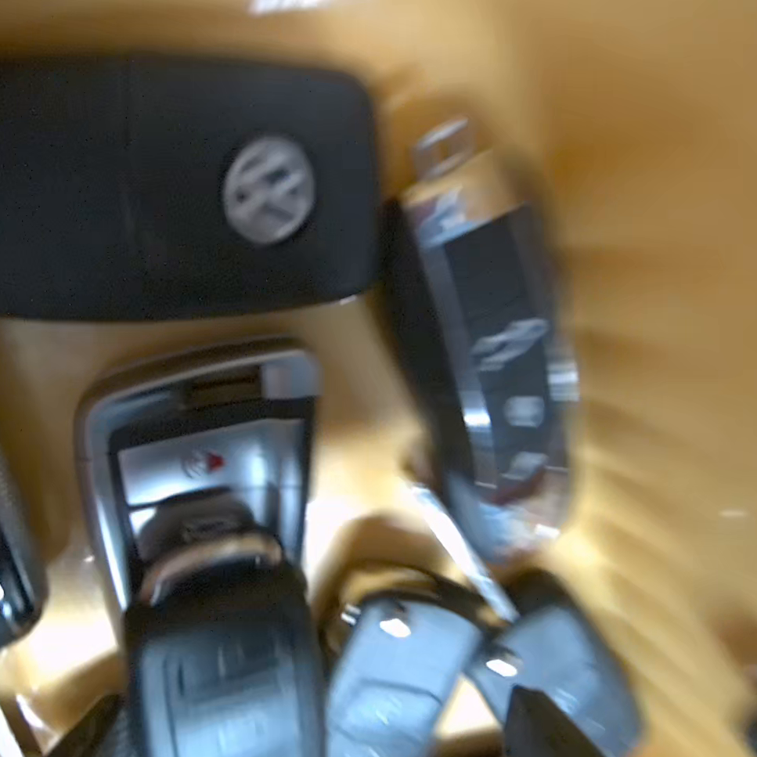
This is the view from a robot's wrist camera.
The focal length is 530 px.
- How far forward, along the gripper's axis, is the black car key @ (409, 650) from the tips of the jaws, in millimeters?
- Looks like 21 millimeters.
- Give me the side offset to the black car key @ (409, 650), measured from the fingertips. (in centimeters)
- My estimate is 2.2 centimeters to the right.
